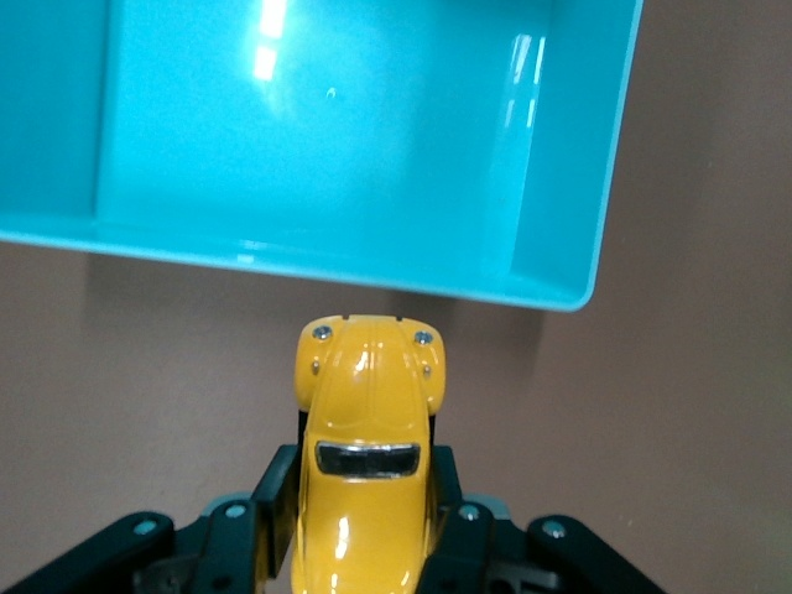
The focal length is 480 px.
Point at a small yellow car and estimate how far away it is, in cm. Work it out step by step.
Position in the image: (369, 374)
Opposite edges: (302, 454), (430, 456)
Size in the image = √((430 − 302)² + (456 − 454)²) = 128 px
True size ≈ 3.7 cm
Distance from the camera = focal length × true size ÷ size in the image = 480 × 3.7 ÷ 128 = 13.9 cm
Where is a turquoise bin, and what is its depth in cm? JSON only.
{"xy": [413, 145], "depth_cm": 35.5}
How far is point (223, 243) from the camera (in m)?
0.338
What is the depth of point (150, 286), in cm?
33.6
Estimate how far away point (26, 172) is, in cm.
25.5
